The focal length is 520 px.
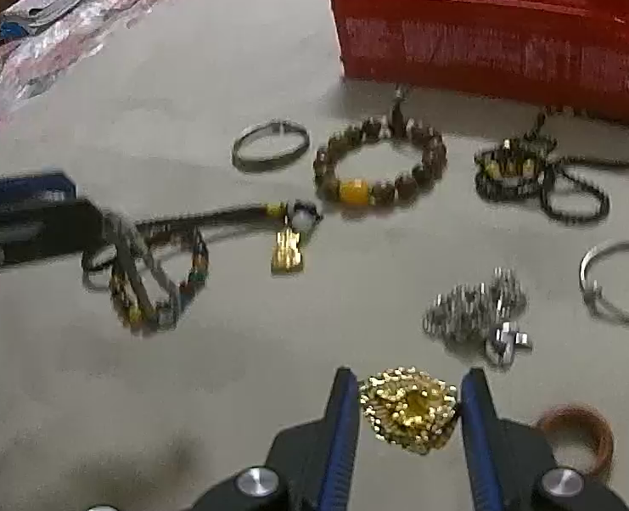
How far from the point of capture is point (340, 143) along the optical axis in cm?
29.4

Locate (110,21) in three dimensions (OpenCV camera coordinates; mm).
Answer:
(-885, -953, 1901)

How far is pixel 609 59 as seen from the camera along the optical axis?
0.242 m

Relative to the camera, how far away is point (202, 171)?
321mm

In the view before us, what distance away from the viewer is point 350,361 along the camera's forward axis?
20.2cm

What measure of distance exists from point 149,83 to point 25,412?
328 mm

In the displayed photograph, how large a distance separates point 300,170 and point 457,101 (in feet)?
0.364

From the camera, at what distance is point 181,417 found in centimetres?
20.3

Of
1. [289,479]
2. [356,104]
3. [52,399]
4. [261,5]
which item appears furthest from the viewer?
[261,5]

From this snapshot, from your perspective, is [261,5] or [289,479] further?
[261,5]

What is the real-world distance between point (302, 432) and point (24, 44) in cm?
238.1

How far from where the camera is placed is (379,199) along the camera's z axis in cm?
25.7

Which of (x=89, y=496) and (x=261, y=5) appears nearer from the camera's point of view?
(x=89, y=496)

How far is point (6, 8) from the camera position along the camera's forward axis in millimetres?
2029

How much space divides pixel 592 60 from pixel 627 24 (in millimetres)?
32

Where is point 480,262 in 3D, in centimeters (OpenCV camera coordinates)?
(7.2, 0.3, 21.8)

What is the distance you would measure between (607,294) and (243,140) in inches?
9.40

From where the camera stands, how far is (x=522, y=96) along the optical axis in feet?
0.964

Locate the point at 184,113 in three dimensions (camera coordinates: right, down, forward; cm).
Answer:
(-10.3, -10.8, 38.6)

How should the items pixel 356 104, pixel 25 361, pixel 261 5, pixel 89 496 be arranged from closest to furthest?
pixel 89 496 < pixel 25 361 < pixel 356 104 < pixel 261 5

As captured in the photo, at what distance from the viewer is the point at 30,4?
1.885 meters

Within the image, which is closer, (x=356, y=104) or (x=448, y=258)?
(x=448, y=258)

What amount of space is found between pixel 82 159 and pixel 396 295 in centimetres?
29.2
